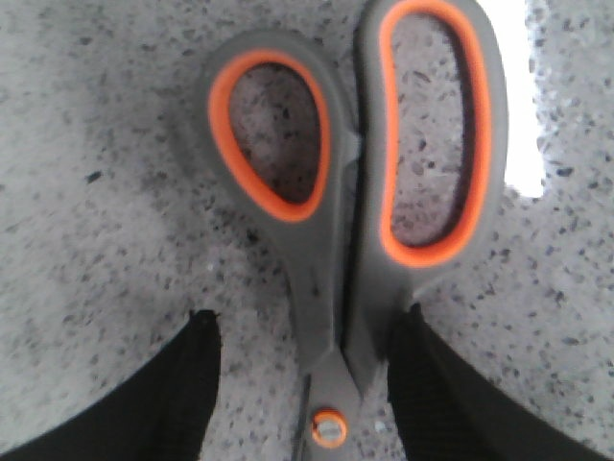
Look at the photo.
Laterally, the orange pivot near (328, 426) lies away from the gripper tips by 0.7 centimetres right.
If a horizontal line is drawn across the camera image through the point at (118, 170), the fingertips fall below it.
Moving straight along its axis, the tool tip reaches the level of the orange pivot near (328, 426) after 0.9 centimetres.
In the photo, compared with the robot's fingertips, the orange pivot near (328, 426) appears lower.
